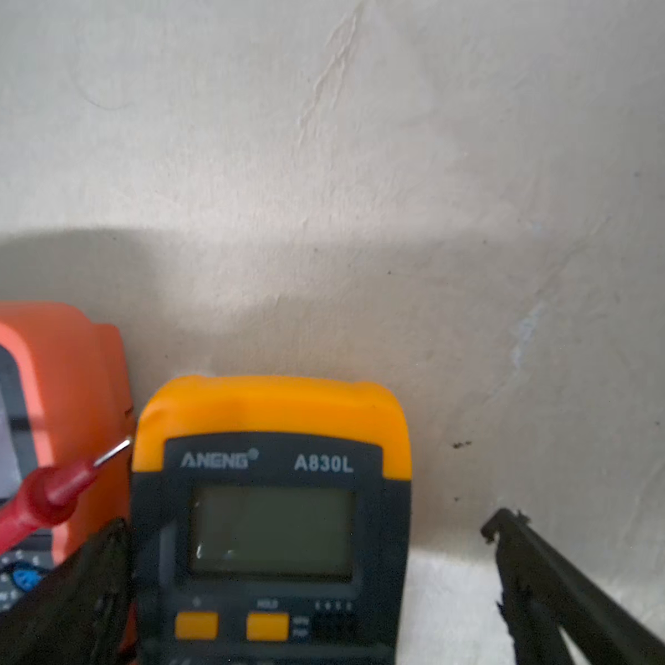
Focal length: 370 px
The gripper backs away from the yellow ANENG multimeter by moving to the right.
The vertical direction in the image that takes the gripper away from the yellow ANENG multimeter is down.
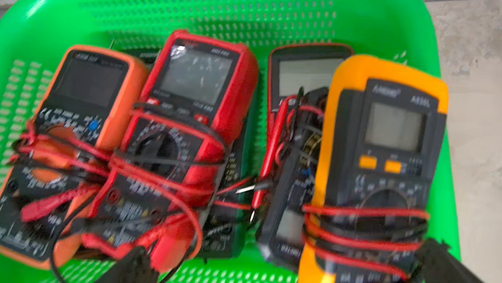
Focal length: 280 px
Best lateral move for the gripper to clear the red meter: right.
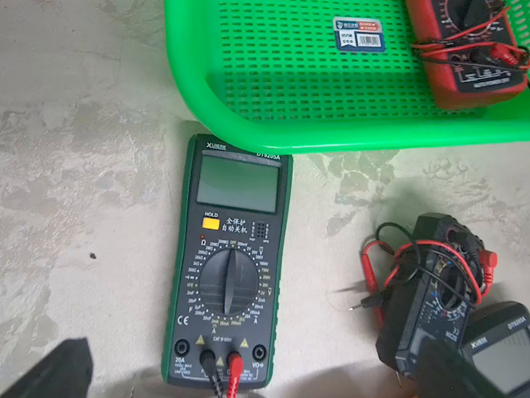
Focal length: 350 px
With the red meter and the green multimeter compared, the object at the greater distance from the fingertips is the red meter.
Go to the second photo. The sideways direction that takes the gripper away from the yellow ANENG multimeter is left.
